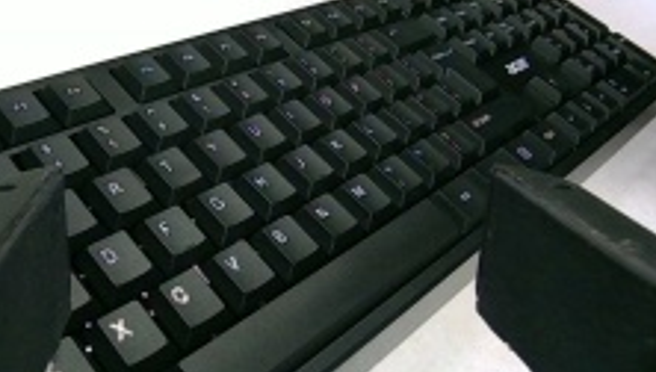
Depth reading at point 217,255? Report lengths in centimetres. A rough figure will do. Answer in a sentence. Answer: The depth of point 217,255 is 18 cm.
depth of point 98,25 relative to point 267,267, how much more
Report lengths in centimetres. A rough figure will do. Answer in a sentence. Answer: Point 98,25 is farther from the camera than point 267,267 by 8 cm.
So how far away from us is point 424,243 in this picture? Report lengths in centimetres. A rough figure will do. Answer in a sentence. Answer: Along the camera's viewing axis, point 424,243 is 21 cm out.
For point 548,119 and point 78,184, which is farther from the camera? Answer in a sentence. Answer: Between point 548,119 and point 78,184, the one lying at greater depth is point 548,119.
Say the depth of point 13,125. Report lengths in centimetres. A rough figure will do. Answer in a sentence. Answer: The distance from the camera to point 13,125 is 18 cm.
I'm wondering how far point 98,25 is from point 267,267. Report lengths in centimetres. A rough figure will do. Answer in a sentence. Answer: Taking depth into account, point 267,267 and point 98,25 are 15 cm apart.
